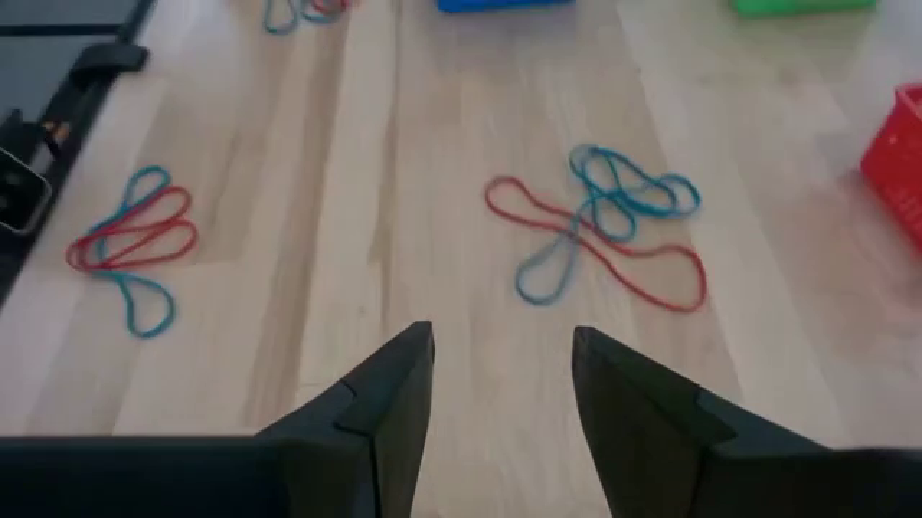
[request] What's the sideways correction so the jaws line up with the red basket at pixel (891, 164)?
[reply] 253 millimeters to the right or so.
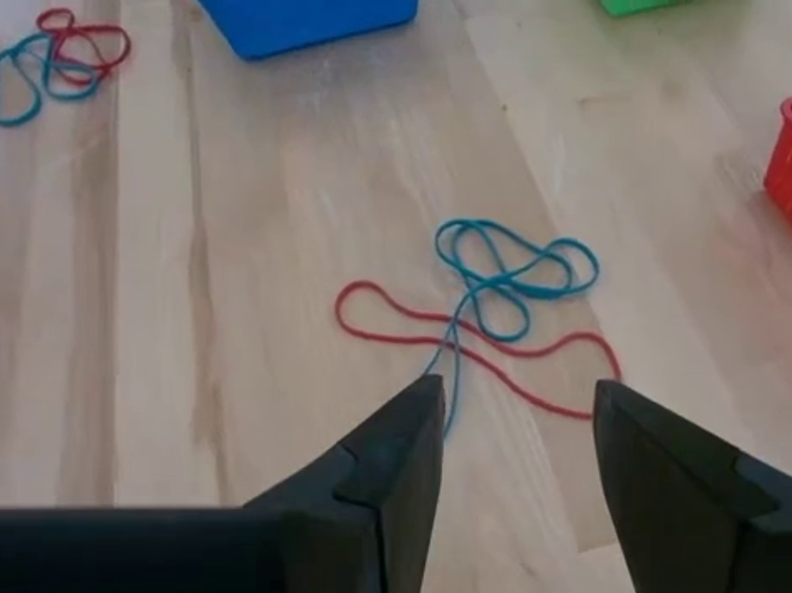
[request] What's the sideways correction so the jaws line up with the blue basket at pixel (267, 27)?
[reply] 143 millimeters to the left or so.
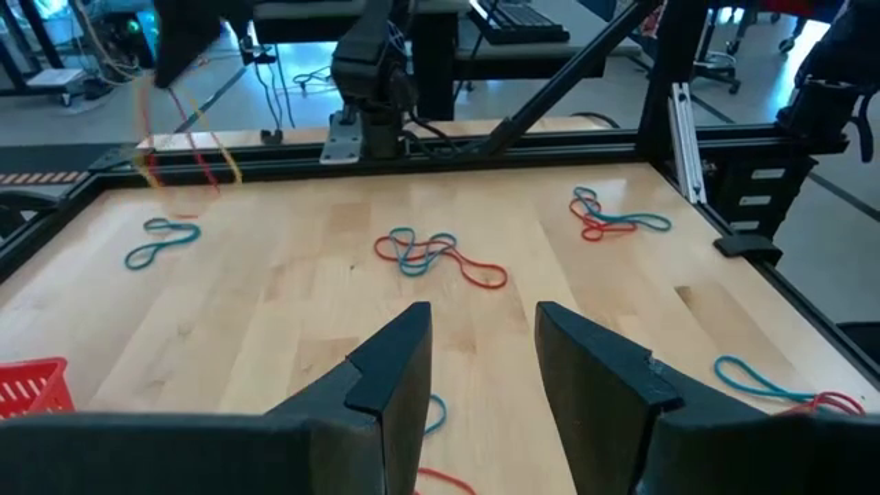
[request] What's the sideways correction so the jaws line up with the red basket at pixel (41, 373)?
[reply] 263 millimeters to the left or so.
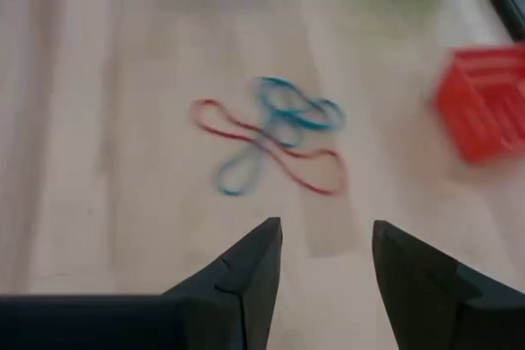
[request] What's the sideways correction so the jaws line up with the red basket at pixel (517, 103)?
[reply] 251 millimeters to the right or so.
